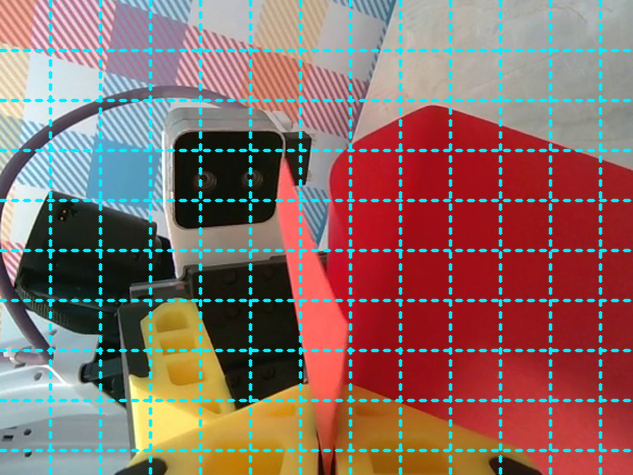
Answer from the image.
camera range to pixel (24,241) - 63 cm.
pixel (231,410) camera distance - 13 cm.
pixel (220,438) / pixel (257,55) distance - 63 cm.
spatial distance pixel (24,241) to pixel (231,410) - 62 cm.
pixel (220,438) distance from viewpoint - 7 cm.
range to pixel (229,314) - 19 cm.
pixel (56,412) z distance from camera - 32 cm.
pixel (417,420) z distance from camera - 7 cm.
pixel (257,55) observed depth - 63 cm.
